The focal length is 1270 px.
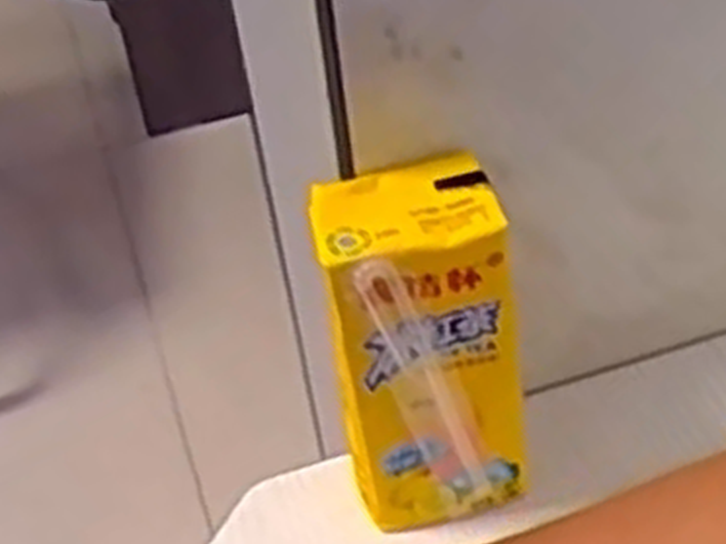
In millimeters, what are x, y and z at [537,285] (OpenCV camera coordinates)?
(62, 5, 446)

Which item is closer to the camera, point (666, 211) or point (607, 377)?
point (666, 211)

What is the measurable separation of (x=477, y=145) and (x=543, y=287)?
0.074m

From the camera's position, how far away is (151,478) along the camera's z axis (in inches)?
61.84

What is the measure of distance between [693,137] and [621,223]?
0.130 feet

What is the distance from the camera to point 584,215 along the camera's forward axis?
16.94 inches

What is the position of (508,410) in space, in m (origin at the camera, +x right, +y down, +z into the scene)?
(0.048, 0.045, 0.414)

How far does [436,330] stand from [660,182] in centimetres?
10.6

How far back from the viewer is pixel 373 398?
1.303 feet

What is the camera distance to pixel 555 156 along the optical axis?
0.407 meters

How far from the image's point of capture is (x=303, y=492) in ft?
1.529

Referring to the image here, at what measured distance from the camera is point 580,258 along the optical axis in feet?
1.452

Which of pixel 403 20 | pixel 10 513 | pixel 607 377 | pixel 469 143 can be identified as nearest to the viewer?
pixel 403 20

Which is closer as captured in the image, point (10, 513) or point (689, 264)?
point (689, 264)

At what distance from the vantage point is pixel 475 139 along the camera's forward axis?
393 millimetres

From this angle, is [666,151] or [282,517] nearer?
[666,151]

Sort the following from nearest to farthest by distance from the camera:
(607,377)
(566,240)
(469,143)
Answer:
(469,143) → (566,240) → (607,377)

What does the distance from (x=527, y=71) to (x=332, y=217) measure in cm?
7.4

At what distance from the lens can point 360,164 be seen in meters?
0.387

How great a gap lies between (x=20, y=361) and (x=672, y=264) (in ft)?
4.172

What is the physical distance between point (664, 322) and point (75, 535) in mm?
1253

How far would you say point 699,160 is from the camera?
429 millimetres

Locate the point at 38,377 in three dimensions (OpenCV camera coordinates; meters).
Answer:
(-0.393, 0.128, 1.585)
